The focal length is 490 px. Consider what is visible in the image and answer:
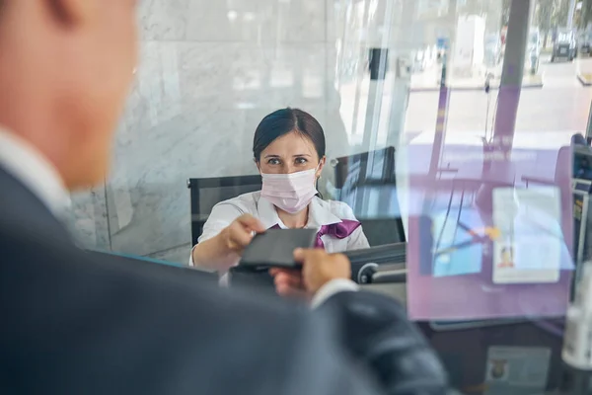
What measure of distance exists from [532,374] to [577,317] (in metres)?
0.10

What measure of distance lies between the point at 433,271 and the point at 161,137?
1.64 metres

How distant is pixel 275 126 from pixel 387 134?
1066 mm

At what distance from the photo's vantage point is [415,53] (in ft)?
7.82

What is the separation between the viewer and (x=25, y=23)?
406 mm

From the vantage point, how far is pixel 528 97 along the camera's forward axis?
155 centimetres

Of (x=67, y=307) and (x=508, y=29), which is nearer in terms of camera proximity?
(x=67, y=307)

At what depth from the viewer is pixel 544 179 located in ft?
2.62

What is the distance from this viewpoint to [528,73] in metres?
2.01

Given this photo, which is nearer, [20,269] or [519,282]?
[20,269]

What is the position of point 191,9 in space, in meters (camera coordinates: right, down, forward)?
(-0.43, -0.78, 2.04)

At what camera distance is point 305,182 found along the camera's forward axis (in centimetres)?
140

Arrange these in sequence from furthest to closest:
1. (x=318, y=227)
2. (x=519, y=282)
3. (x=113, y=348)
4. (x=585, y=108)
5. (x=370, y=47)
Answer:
(x=370, y=47) → (x=585, y=108) → (x=318, y=227) → (x=519, y=282) → (x=113, y=348)

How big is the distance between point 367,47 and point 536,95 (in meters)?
0.88

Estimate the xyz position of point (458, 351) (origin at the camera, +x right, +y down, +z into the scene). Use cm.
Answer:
(22, 21, 68)

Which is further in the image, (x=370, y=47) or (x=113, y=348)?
(x=370, y=47)

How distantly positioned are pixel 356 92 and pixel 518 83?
2.55 ft

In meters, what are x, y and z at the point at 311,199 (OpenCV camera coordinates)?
(0.04, 0.01, 1.39)

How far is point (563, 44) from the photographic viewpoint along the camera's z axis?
211cm

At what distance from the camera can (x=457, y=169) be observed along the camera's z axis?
2.55ft

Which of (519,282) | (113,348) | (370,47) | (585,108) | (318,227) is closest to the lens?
(113,348)

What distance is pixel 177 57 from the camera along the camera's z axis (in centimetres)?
207
